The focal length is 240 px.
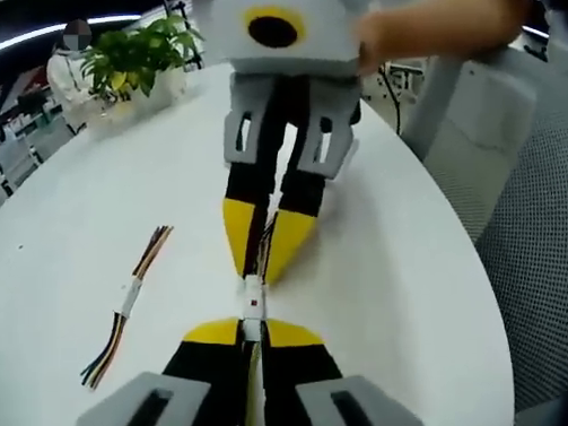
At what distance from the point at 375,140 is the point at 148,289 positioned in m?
0.304

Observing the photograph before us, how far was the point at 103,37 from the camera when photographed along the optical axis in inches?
15.53

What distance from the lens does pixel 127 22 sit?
10.191ft

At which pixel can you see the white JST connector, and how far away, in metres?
[254,298], 0.134 metres

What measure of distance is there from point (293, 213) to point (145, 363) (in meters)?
0.136

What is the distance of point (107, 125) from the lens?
1.787ft

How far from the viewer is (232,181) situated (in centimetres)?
14.2

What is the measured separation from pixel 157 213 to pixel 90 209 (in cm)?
13.9

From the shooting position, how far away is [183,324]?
0.135 m

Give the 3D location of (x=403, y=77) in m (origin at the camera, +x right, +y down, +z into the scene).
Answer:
(1.975, -2.105, 3.000)

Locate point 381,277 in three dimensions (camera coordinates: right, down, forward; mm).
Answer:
(66, 43, 148)

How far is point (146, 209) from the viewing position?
0.235m

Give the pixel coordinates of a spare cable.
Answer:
(129, 301)

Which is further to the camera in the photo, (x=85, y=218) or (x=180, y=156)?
(x=180, y=156)

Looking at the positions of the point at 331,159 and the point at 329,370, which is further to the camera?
the point at 331,159

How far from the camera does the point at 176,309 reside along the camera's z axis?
0.144 meters

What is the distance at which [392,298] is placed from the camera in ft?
0.442

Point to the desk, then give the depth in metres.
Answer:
(405, 267), 0.150 metres

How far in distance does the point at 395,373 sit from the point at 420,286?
6.1 cm

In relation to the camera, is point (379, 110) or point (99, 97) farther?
point (379, 110)
